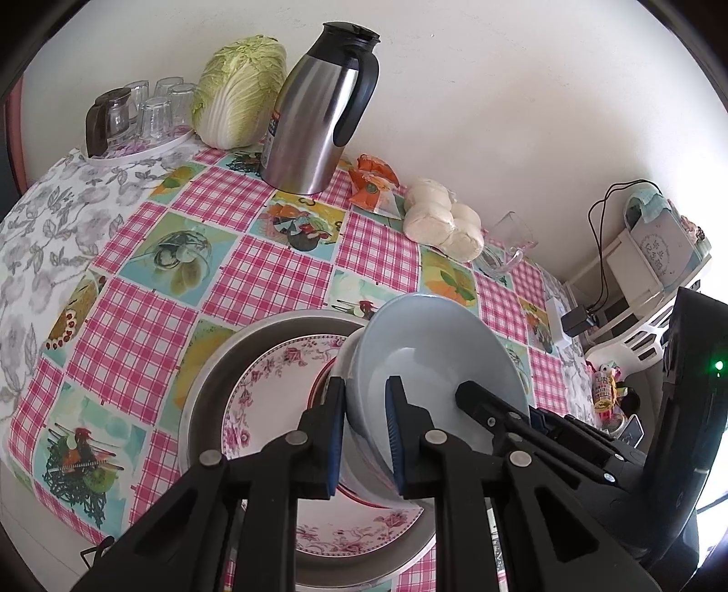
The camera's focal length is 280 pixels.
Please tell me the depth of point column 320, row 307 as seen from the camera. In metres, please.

roughly 0.312 metres

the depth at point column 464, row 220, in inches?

roughly 16.8 inches

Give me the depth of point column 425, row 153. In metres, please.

roughly 0.511 metres

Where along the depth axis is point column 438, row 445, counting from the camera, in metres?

roughly 0.074 metres

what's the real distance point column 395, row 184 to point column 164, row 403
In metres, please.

roughly 0.491 metres

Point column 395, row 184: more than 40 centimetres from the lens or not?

yes

